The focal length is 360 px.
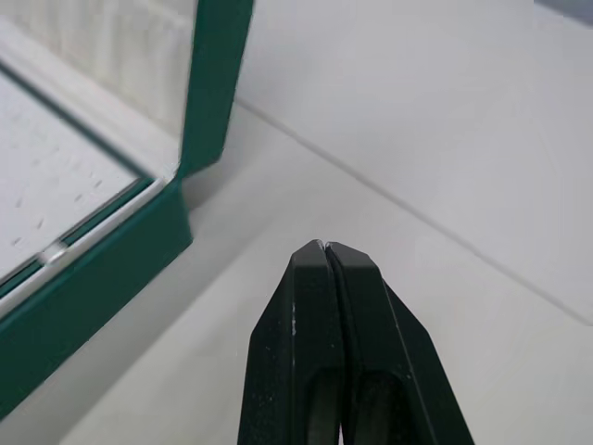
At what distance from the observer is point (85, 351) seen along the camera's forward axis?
173 mm

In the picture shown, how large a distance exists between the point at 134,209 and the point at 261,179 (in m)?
0.099

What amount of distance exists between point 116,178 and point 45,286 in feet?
0.165

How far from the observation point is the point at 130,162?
16.3cm

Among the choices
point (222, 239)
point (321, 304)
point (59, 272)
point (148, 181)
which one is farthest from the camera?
point (222, 239)

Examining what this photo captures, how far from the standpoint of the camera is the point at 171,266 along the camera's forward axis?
202 mm

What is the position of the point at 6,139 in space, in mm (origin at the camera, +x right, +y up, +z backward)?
(-131, 37, -161)

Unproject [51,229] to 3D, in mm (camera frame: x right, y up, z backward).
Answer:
(-96, -3, -140)

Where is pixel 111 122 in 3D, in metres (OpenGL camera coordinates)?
(-0.090, 0.048, -0.175)

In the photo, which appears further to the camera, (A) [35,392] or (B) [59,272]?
(A) [35,392]

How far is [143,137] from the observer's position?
172 mm

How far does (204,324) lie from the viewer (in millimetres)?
188

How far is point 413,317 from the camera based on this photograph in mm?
69

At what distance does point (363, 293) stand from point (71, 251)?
12.1 centimetres

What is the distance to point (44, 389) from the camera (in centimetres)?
16.3

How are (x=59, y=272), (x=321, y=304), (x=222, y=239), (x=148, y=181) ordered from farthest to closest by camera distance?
1. (x=222, y=239)
2. (x=148, y=181)
3. (x=59, y=272)
4. (x=321, y=304)

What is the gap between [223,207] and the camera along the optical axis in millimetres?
223

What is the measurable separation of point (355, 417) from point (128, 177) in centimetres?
13.7

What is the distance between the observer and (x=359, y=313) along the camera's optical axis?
65 millimetres

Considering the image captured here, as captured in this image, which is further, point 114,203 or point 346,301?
point 114,203

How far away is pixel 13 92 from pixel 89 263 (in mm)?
100

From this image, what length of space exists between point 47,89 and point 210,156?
91 millimetres

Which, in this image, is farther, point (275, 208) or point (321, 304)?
point (275, 208)
